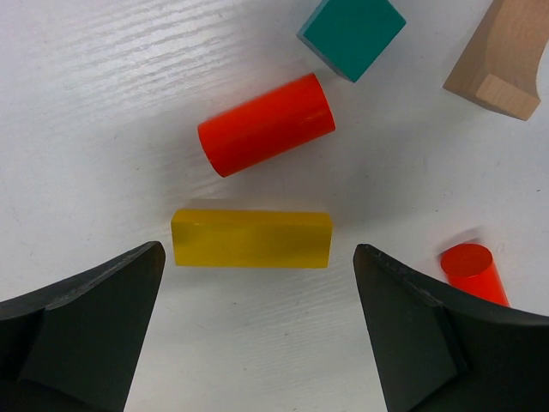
Operator: To pan the camera from the teal cube at (347, 32) toward the yellow block at (210, 238), which way should it turn, left or right?
Robot: left
Operator: Cutting away the image from the bottom up, is the red cylinder at (288, 116) gone before the teal cube at (347, 32)?
Robot: yes
Operator: If the yellow block at (210, 238) stays put and the teal cube at (347, 32) is nudged sideways toward it, is the teal cube at (347, 32) nudged right or left?
Robot: left
